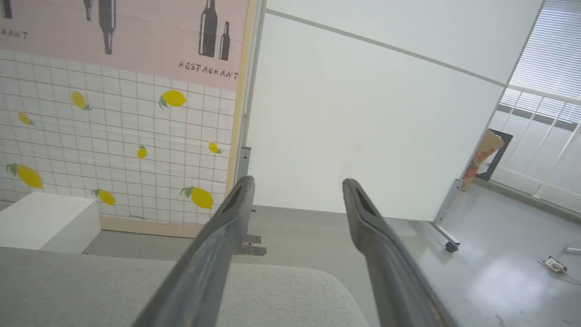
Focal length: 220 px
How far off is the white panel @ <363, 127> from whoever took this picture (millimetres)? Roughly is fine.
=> approximately 979 mm
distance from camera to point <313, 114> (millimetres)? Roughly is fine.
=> approximately 933 mm
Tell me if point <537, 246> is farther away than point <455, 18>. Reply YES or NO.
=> YES
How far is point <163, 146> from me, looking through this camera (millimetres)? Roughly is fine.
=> approximately 741 mm
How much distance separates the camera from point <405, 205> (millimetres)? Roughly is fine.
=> approximately 1181 mm
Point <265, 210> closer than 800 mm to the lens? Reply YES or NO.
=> NO
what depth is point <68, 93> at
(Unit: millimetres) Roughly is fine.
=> approximately 643 mm
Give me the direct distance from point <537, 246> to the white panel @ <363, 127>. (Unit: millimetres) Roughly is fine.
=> approximately 1523 mm
